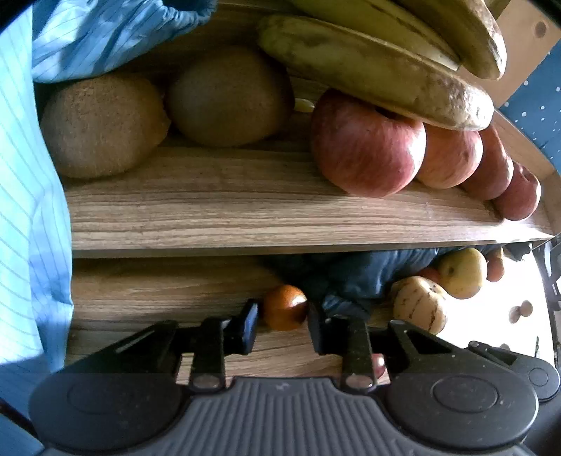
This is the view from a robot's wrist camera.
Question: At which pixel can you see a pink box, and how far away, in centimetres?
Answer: There isn't a pink box in this view.

Question: Of the two, the spot at (x=128, y=80) and the spot at (x=165, y=123), which is closest to the camera?
Answer: In the comparison between the spot at (x=128, y=80) and the spot at (x=165, y=123), the closer to the camera is the spot at (x=128, y=80).

